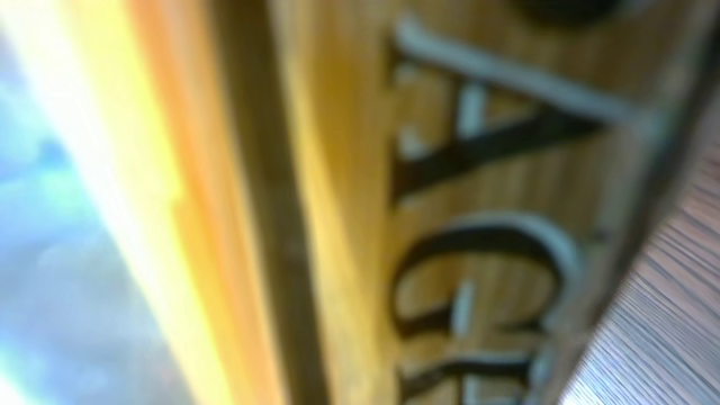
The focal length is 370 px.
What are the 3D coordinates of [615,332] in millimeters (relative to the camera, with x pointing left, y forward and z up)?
(-159, 221, -81)

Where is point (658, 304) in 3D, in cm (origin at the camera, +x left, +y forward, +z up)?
(-17.0, 20.4, -5.8)

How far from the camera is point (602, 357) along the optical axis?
8.96 inches

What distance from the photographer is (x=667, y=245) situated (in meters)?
0.200

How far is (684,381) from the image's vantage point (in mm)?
196

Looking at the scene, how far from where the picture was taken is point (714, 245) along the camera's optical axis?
185mm

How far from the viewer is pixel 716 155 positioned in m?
0.184

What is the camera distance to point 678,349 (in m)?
0.197

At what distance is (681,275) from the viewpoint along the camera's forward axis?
19.6cm

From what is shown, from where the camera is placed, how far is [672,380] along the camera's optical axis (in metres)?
0.200

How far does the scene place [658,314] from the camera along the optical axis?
20.4 centimetres
